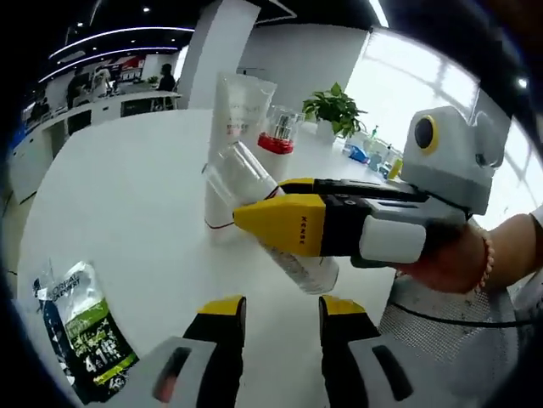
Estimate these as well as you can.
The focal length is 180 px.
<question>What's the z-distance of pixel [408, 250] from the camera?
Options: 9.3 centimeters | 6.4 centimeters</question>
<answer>6.4 centimeters</answer>
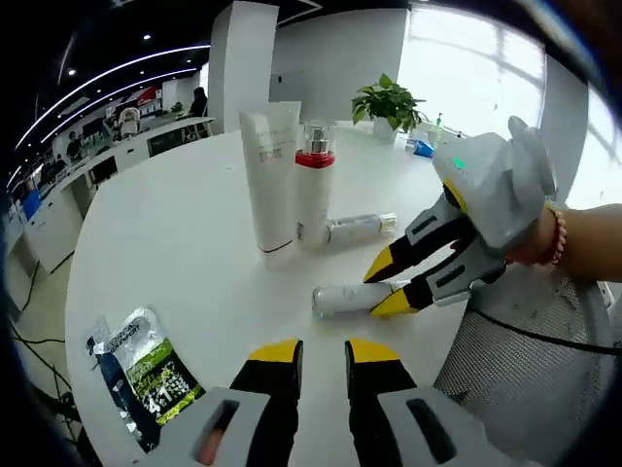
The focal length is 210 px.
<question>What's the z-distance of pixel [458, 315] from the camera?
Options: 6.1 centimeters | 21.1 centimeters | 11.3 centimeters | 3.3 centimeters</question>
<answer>21.1 centimeters</answer>
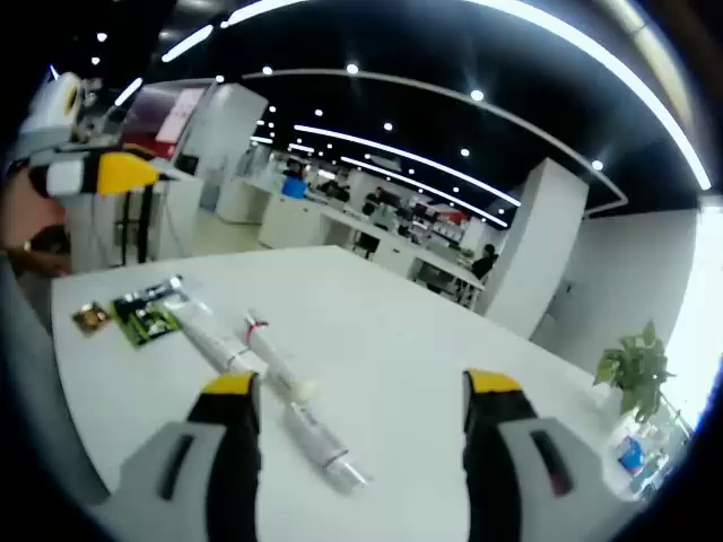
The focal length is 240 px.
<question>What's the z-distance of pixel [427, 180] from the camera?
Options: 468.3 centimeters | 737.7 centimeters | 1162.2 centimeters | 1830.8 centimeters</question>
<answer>468.3 centimeters</answer>
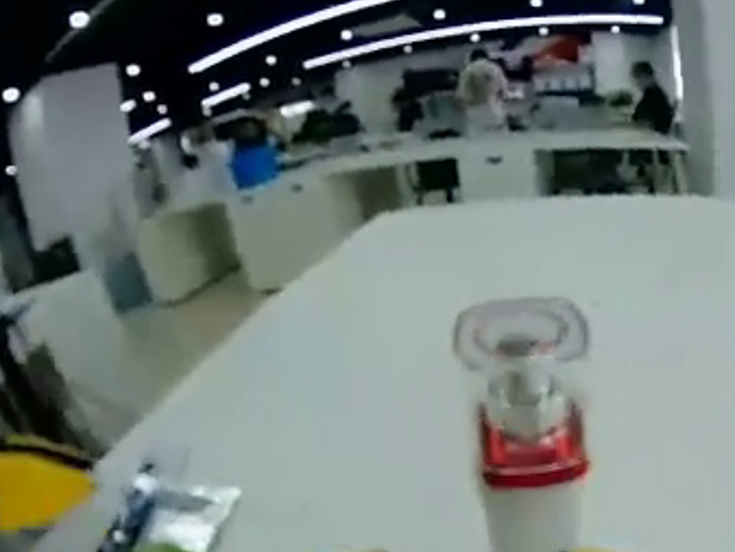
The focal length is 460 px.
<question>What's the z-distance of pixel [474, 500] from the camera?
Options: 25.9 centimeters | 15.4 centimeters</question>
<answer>25.9 centimeters</answer>
